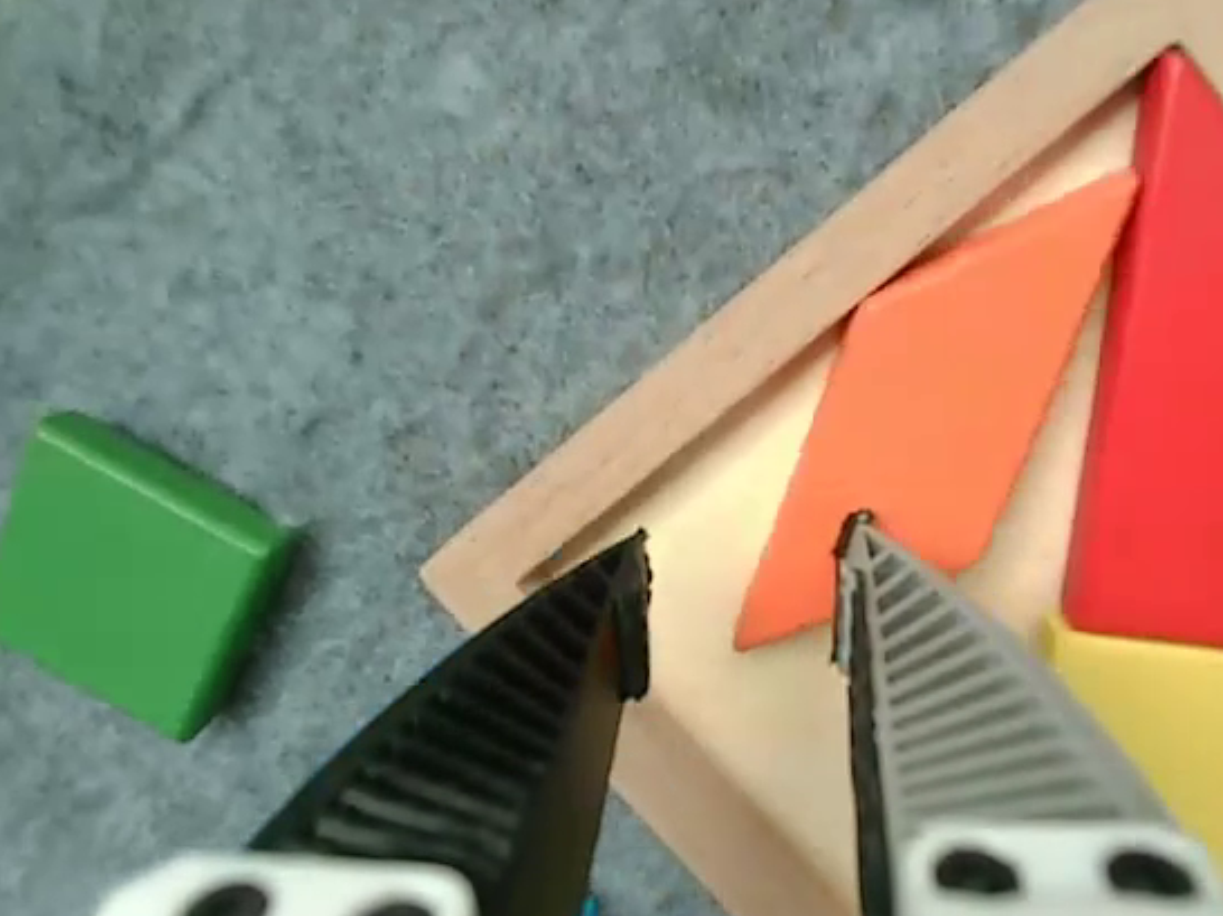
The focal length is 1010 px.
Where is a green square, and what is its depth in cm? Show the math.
Location: (135, 572)
Edges: (65, 680), (180, 467)
Size in pixels = sqrt((180 - 65)^2 + (680 - 467)^2) = 242 px
Real size: about 3.5 cm
Distance from the camera = focal length * real size / size in pixels = 1010 * 3.5 / 242 = 14.6 cm
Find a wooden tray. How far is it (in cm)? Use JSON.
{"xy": [733, 764], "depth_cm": 14.5}
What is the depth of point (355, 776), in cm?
8.8
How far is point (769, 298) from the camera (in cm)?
12.2
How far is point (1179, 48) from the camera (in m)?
0.113
